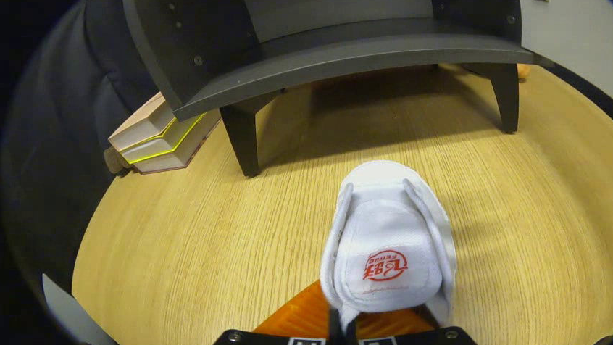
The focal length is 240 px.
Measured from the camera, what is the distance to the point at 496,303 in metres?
0.10

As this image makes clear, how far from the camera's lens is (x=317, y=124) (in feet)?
1.06

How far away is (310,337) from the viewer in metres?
0.07

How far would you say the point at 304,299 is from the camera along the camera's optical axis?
0.11m

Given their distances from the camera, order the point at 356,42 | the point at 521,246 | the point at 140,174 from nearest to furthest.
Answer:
1. the point at 521,246
2. the point at 356,42
3. the point at 140,174

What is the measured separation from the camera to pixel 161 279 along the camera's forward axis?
0.669ft

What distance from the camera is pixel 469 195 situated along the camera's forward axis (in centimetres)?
16.7

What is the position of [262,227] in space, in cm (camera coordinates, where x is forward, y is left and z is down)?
(21.6, 4.2, 5.8)

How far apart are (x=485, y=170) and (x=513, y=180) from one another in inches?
1.25

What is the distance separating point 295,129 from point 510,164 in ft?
0.90

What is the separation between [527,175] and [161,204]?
18.02 inches

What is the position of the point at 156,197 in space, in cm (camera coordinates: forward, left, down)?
(32.9, 24.7, 4.3)

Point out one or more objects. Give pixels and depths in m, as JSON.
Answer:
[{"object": "light wood-grain floor", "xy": [218, 228], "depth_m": 0.233}]

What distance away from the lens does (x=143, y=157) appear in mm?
361

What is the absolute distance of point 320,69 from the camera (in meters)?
0.16

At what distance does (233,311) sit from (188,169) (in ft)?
0.88

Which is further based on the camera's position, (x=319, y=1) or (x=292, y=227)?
(x=319, y=1)

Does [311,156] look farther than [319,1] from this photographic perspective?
No
